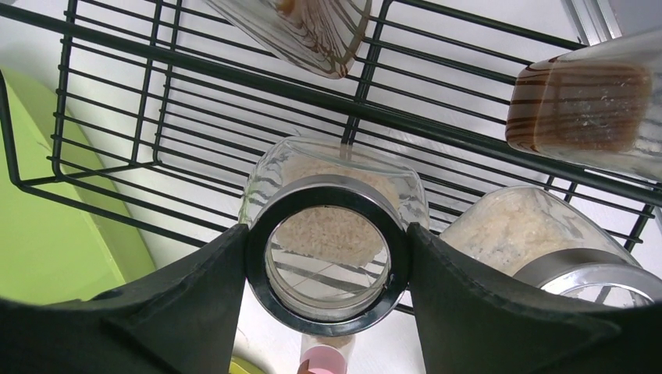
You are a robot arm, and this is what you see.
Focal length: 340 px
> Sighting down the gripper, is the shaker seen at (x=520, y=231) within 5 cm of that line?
no
